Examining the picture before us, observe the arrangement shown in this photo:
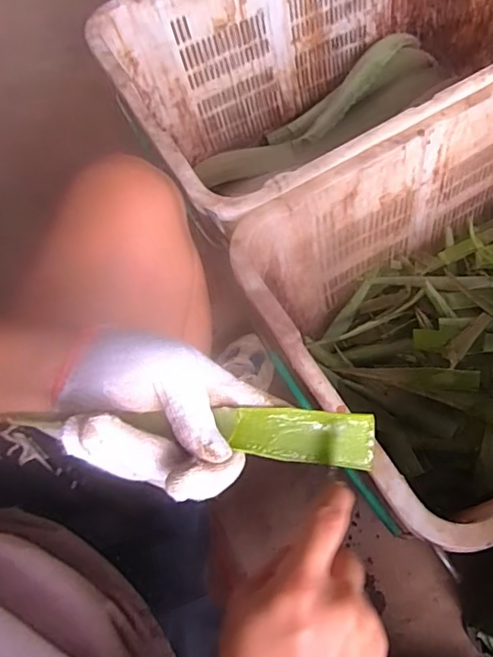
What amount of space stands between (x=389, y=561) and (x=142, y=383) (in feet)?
2.142

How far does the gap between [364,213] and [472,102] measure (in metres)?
0.210

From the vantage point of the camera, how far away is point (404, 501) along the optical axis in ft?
1.571

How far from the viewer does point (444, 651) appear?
71.0cm

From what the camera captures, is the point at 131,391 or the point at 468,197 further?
the point at 468,197

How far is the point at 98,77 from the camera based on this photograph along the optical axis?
1420mm

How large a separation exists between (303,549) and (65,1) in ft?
5.568

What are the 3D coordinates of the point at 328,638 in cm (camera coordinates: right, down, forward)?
(4.2, 15.1, 23.4)

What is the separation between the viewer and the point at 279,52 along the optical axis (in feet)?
3.582

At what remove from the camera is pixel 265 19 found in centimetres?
102.9

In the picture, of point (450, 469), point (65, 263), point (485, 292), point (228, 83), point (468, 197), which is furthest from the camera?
point (228, 83)

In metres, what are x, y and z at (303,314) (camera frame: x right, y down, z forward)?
(0.105, -0.018, 0.845)

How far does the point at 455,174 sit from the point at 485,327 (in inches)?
10.35

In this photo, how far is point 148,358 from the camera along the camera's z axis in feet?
0.982

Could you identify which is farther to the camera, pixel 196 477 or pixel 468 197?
pixel 468 197

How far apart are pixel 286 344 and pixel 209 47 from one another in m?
0.702

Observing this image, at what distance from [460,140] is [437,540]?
22.33 inches

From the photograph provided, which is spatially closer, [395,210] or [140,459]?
[140,459]

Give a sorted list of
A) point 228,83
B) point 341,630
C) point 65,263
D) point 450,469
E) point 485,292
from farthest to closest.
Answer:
point 228,83
point 485,292
point 450,469
point 65,263
point 341,630

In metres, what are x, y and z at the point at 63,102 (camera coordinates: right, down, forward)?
(-0.422, -0.547, 1.427)

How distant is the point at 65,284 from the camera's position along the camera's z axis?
0.505m

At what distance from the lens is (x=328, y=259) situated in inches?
31.44

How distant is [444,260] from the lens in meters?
0.830
